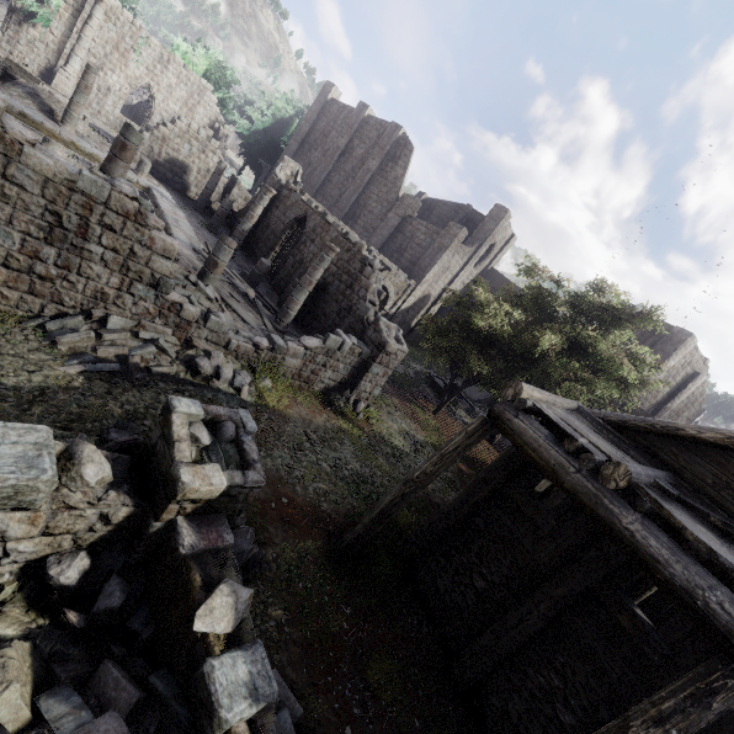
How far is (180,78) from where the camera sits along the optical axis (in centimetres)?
3040

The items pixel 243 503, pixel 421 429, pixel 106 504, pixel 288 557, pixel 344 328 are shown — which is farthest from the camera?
pixel 421 429

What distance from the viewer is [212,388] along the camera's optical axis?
10.7 m

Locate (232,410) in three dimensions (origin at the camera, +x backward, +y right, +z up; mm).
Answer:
(-6239, -2142, -698)

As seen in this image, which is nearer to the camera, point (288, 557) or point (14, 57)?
point (288, 557)

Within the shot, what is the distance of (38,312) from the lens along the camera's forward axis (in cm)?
879

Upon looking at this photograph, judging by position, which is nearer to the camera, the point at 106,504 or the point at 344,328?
the point at 106,504

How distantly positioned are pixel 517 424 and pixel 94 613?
6.76 metres

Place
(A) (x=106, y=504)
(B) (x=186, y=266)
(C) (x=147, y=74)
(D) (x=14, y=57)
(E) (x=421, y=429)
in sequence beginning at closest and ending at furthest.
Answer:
(A) (x=106, y=504) < (B) (x=186, y=266) < (E) (x=421, y=429) < (D) (x=14, y=57) < (C) (x=147, y=74)

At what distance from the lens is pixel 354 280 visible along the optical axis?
1748cm

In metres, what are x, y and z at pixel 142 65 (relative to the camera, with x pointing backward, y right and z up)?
(-28.95, -16.22, 21.71)

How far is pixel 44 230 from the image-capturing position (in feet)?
26.3

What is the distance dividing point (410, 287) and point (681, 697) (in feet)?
92.0

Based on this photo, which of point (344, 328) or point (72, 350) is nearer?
point (72, 350)

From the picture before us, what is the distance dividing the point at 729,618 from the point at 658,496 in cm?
182

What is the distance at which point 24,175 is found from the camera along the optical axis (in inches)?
290

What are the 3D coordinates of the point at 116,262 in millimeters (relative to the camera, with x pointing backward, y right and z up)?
(-9038, -5718, 2369)

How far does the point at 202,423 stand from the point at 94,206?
5782 millimetres

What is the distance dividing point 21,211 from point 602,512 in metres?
11.5

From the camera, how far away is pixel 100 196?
8.15 metres

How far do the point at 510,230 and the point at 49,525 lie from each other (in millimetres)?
39056

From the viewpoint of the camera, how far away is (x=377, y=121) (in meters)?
34.6

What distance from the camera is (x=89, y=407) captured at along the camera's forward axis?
7.75 meters
